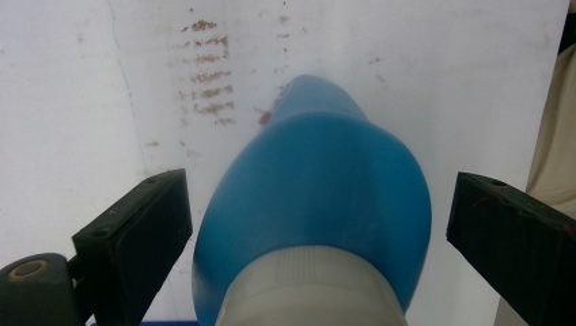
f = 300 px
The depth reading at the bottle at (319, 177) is 61 mm.
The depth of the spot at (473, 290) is 271 mm.
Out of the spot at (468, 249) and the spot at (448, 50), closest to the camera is the spot at (468, 249).
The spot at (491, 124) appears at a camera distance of 223 mm.
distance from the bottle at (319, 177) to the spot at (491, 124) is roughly 221 mm
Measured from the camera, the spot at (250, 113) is 222 mm away.
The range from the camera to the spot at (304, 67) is 212 mm.
